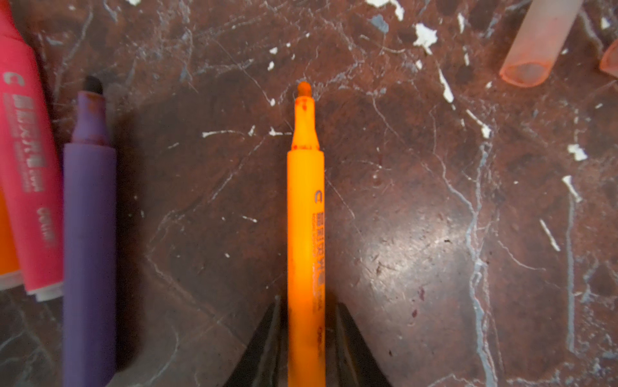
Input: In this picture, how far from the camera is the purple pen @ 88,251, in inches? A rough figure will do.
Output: Approximately 3 inches
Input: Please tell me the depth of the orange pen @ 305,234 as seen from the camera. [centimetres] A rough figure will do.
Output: Approximately 8 centimetres
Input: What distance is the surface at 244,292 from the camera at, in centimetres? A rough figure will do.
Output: Approximately 10 centimetres
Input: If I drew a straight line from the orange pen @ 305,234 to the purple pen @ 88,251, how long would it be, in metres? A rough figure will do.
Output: Approximately 0.09 metres
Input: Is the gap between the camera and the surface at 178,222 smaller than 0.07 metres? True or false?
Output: False
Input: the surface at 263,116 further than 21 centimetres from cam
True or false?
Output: False
